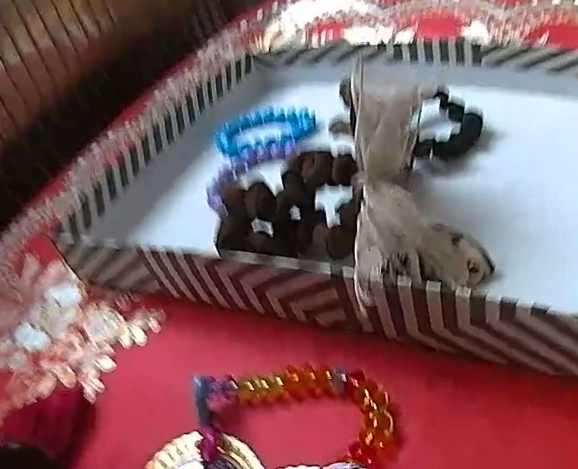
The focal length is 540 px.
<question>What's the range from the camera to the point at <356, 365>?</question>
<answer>Approx. 20.5 cm.</answer>
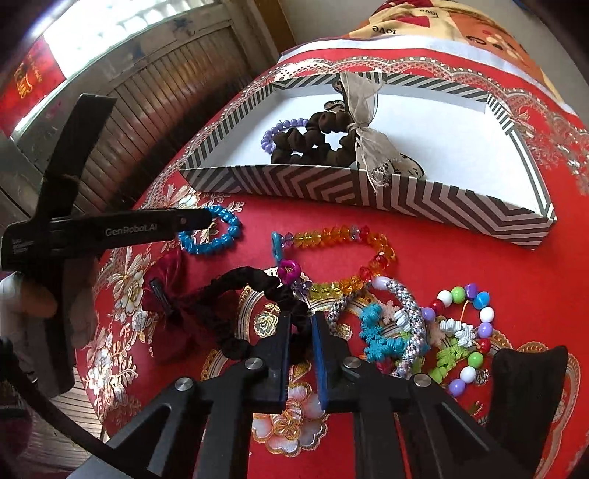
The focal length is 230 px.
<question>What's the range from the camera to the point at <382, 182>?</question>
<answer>Approx. 12.2 cm.</answer>
